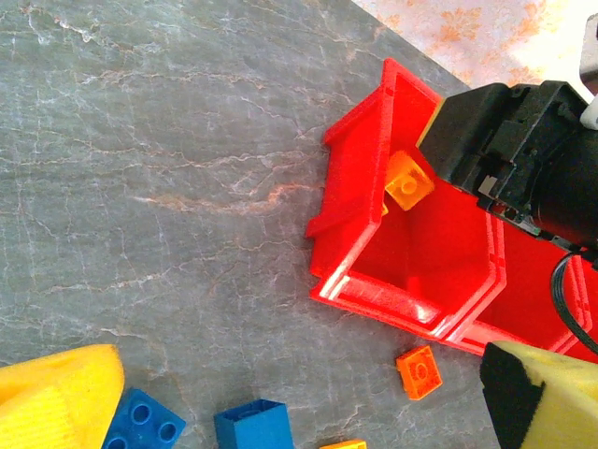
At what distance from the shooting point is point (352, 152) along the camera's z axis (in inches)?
10.95

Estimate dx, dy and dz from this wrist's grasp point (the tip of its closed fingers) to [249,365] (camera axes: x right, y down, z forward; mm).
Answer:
(-29, 54, 138)

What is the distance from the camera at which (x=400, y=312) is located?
0.266 metres

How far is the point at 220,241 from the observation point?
24.6 centimetres

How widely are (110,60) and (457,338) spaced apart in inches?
12.65

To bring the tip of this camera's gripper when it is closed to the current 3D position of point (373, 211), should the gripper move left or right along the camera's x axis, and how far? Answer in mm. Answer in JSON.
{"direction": "right", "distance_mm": 46}

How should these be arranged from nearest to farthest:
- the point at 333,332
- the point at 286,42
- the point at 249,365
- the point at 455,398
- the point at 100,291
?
the point at 100,291
the point at 249,365
the point at 333,332
the point at 455,398
the point at 286,42

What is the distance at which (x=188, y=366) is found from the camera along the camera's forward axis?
21.2cm

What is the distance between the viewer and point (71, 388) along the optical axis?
0.081 metres

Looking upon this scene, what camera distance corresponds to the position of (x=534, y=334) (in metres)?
0.330

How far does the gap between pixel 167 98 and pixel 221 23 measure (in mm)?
96

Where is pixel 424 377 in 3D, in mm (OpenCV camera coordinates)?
(103, 120, 288)

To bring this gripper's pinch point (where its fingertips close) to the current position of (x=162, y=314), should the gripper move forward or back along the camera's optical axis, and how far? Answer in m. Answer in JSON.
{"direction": "forward", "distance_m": 0.120}

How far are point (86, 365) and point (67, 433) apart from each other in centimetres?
1.4

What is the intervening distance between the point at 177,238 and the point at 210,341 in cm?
6.7

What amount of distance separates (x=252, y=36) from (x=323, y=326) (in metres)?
0.250

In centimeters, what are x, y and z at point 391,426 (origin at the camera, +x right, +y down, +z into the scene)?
(7.3, 15.0, 27.4)

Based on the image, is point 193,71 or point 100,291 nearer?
point 100,291

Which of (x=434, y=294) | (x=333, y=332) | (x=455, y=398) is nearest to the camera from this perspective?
(x=333, y=332)

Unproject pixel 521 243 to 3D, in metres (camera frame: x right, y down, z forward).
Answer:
(0.234, 0.019, 0.375)

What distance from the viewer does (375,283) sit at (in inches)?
9.65

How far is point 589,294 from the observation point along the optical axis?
400mm

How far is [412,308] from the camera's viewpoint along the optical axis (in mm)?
266

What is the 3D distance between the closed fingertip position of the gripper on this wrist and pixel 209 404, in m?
0.147

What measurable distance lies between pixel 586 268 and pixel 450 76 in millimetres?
287

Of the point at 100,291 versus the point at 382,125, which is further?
the point at 382,125

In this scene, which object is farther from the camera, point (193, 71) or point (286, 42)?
point (286, 42)
